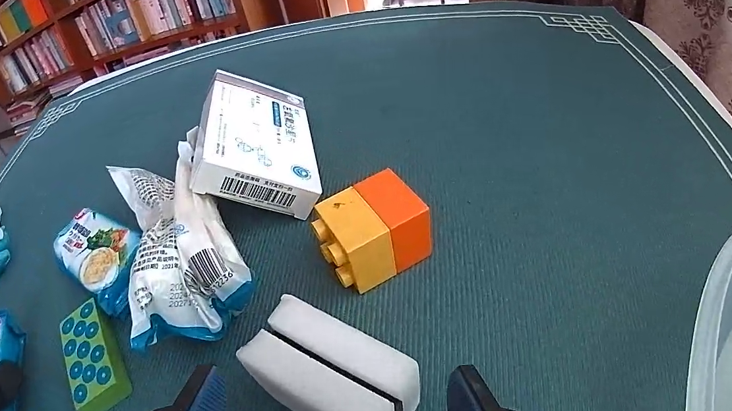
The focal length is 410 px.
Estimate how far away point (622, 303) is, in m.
0.145
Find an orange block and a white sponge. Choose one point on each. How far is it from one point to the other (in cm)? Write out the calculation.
Orange block: pixel (404, 213), depth: about 15.9 cm
White sponge: pixel (327, 370), depth: about 11.3 cm
Gap across the image: about 5.8 cm
Depth gap = 15.9 - 11.3 = 4.6 cm
Distance = sqrt(gap across the image^2 + depth gap^2) = sqrt(5.8^2 + 4.6^2) = 7.4 cm
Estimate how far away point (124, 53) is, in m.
1.197
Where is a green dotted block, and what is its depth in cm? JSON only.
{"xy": [96, 373], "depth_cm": 16.2}
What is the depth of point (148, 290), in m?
0.151
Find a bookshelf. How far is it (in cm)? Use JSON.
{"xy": [53, 26], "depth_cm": 113.8}
